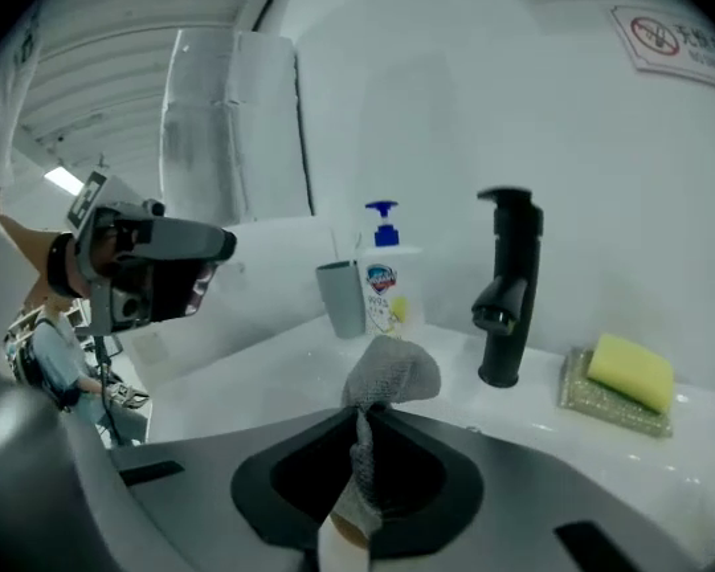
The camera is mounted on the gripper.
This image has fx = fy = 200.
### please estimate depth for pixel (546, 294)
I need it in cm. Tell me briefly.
Seen from the camera, pixel (546, 294) lies at a depth of 19.7 cm.

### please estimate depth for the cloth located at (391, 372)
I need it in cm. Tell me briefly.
Seen from the camera, the cloth located at (391, 372) lies at a depth of 10.1 cm.

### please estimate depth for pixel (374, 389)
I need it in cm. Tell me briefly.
Seen from the camera, pixel (374, 389) lies at a depth of 9.7 cm.

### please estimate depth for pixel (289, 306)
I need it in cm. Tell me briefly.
Seen from the camera, pixel (289, 306) lies at a depth of 44.6 cm.

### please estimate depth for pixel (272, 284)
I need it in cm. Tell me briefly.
Seen from the camera, pixel (272, 284) lies at a depth of 41.9 cm.

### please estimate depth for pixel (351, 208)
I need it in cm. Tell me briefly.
Seen from the camera, pixel (351, 208) lies at a depth of 43.7 cm.

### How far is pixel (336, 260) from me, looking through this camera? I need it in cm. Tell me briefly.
The depth of pixel (336, 260) is 52.0 cm.

